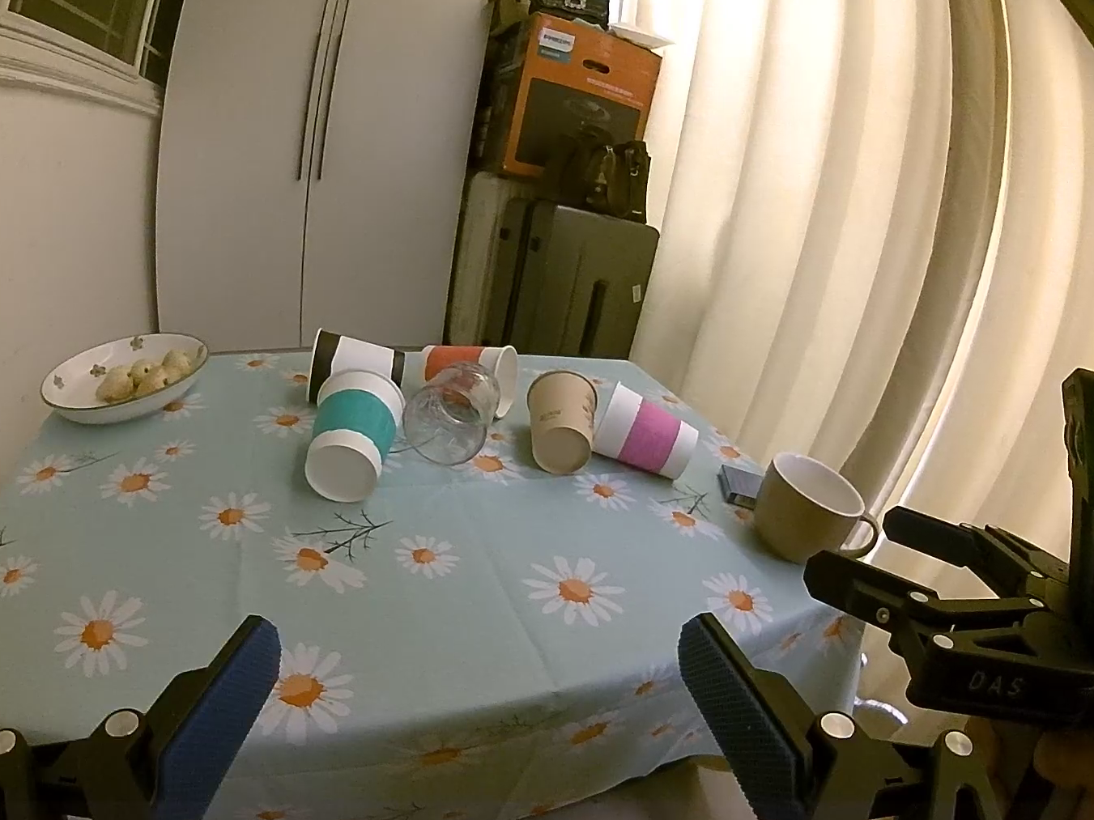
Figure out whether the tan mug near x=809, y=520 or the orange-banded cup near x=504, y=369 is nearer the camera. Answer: The tan mug.
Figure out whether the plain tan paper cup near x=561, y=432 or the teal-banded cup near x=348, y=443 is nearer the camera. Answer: The teal-banded cup.
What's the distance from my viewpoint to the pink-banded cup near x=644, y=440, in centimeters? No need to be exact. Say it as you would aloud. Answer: Forty-four centimetres.
